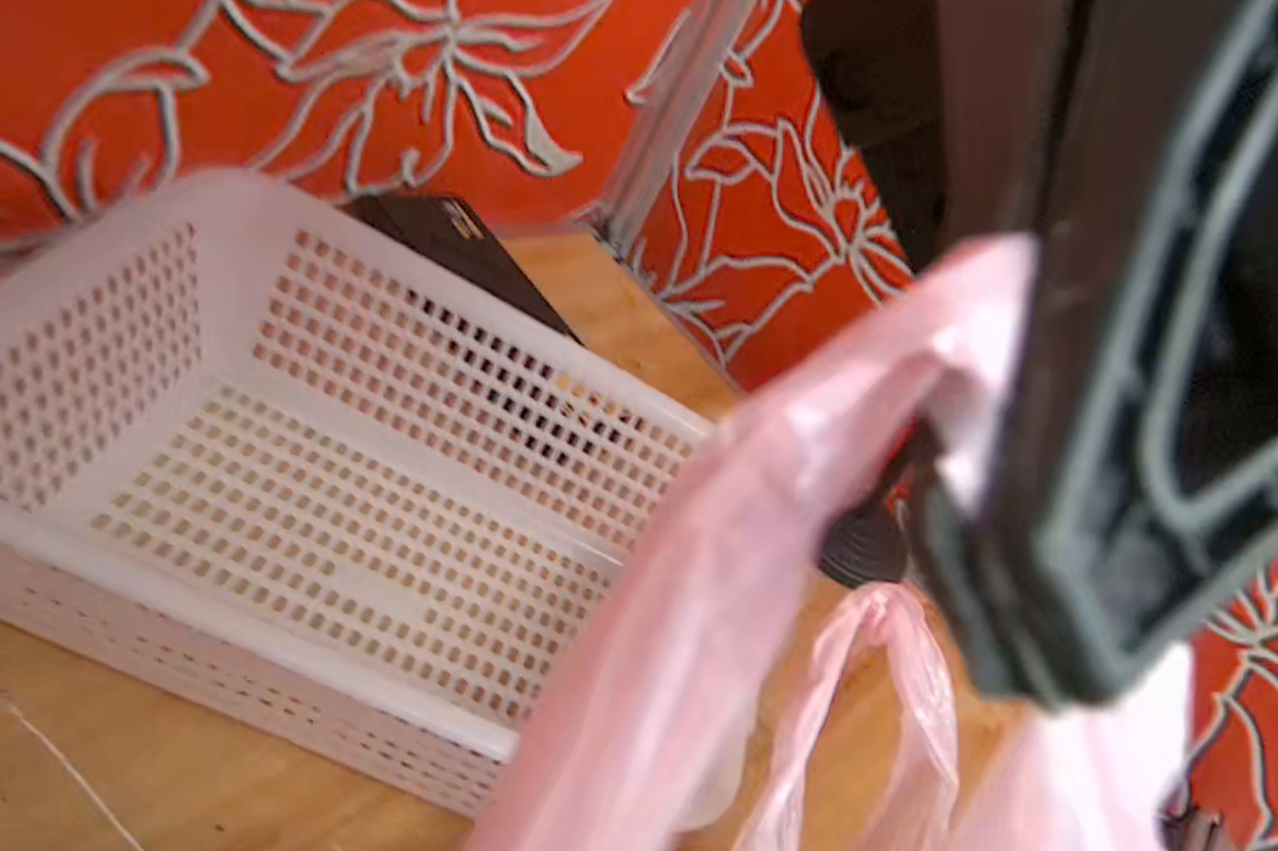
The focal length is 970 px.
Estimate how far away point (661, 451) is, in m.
0.593
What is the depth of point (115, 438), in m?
0.471
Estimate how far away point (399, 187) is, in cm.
74.8
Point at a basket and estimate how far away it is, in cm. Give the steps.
Position in the image: (266, 469)
Endpoints: (136, 676), (380, 235)
Apparent span = √((380 - 136)² + (676 - 235)²) = 504 px
Actual span ≈ 24.7 cm
Depth = focal length × actual span / apparent span = 970 × 24.7 / 504 = 47.5 cm
